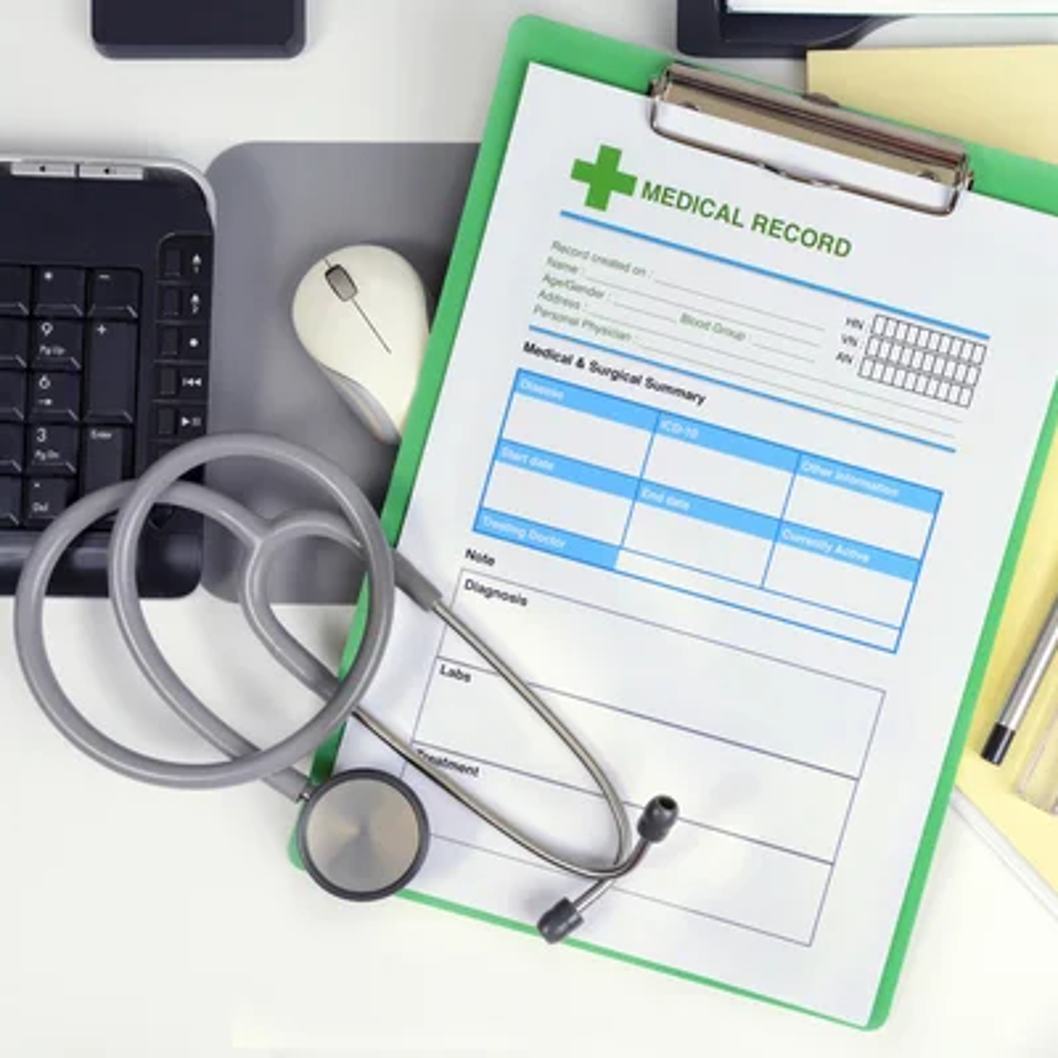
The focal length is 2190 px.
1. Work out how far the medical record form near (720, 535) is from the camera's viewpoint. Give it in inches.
30.6 inches from the camera.
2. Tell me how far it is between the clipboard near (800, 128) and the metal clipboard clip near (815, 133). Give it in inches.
Around 0.2 inches, point to point.
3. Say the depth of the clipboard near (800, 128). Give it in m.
It's roughly 0.775 metres from the lens.
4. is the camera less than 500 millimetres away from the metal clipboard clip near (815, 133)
nope
